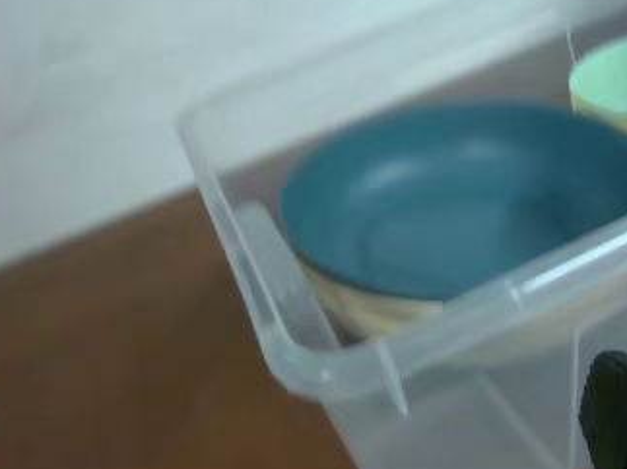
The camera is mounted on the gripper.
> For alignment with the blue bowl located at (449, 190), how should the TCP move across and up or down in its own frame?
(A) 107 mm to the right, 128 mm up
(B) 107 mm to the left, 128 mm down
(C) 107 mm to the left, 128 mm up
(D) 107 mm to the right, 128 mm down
(D) 107 mm to the right, 128 mm down
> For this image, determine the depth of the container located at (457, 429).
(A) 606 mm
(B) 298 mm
(B) 298 mm
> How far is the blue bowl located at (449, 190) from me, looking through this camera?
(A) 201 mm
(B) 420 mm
(B) 420 mm
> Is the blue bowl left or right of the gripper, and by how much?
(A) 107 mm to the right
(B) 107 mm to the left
(A) 107 mm to the right
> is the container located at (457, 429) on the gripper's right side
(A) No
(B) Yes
(B) Yes
